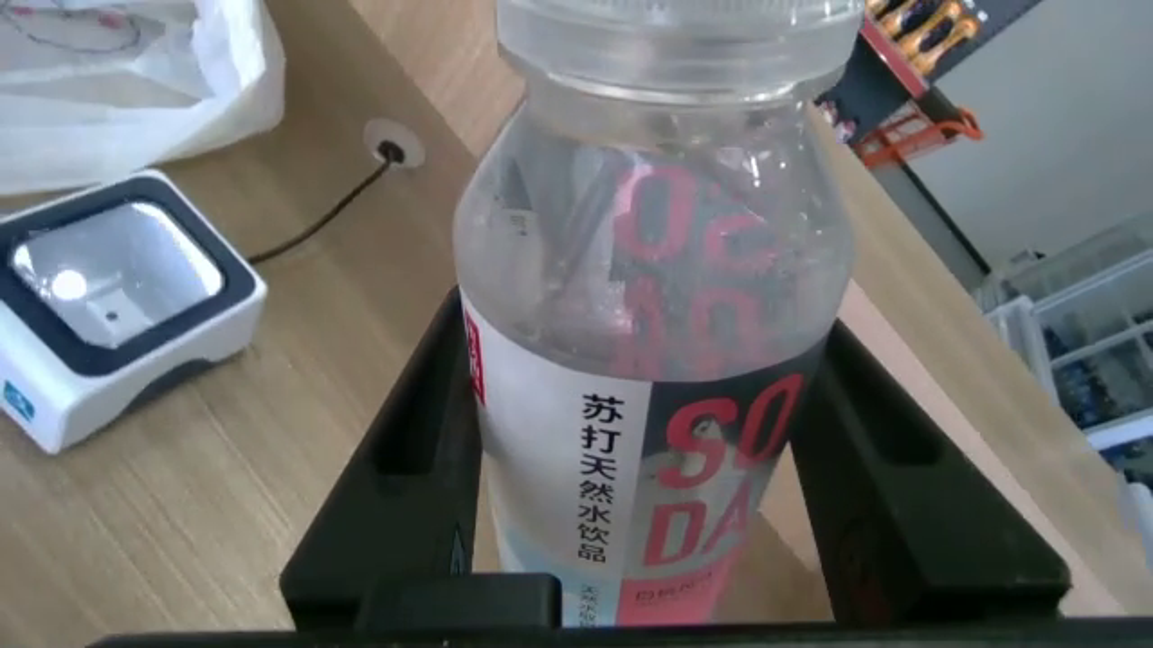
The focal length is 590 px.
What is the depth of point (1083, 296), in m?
2.766
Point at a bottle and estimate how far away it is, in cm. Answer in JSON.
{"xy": [658, 360], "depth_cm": 7.6}
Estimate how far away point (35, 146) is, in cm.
33.5
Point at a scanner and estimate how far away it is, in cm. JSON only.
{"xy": [118, 296], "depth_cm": 27.6}
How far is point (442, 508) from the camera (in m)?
0.078
